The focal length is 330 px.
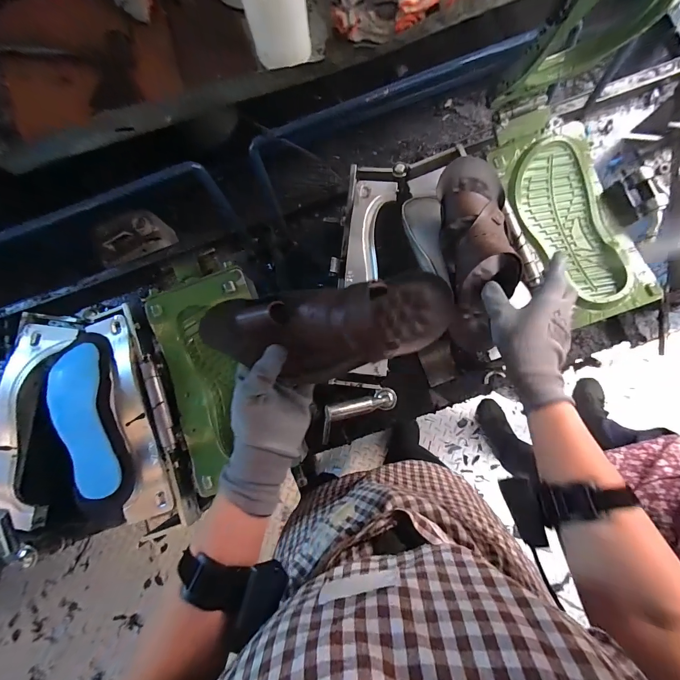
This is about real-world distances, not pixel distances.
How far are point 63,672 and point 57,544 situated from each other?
132.2 cm

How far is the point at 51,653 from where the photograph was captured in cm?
130.5

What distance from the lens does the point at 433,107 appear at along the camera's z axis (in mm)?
1411

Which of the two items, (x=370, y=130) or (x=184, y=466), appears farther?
(x=370, y=130)

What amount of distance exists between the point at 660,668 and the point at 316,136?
1.505 meters

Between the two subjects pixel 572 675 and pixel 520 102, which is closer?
pixel 572 675

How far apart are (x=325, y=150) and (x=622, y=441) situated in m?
1.414

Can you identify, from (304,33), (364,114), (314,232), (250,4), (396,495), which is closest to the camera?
(396,495)

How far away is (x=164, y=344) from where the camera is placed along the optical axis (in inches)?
21.20

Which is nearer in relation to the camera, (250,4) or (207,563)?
(207,563)

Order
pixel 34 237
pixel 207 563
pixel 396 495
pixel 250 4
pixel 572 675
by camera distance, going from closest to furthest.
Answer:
pixel 572 675 < pixel 207 563 < pixel 396 495 < pixel 250 4 < pixel 34 237

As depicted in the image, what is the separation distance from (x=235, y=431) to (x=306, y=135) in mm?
1275

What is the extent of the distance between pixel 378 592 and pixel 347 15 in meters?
0.766

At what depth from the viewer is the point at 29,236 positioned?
105.5 centimetres

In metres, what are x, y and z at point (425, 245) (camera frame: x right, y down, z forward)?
(0.134, -0.148, 0.520)

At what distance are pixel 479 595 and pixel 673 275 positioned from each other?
63.5cm

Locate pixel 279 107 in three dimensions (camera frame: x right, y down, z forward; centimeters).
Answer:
(-27.8, -106.9, 152.9)

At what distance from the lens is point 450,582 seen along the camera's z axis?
0.776 ft

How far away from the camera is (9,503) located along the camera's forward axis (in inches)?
20.33

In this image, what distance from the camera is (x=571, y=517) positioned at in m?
0.320

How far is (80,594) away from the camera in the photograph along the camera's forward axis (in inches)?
51.82

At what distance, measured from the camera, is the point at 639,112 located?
71.5 centimetres

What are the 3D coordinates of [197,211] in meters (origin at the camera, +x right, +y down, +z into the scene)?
(-0.639, -0.576, 1.493)
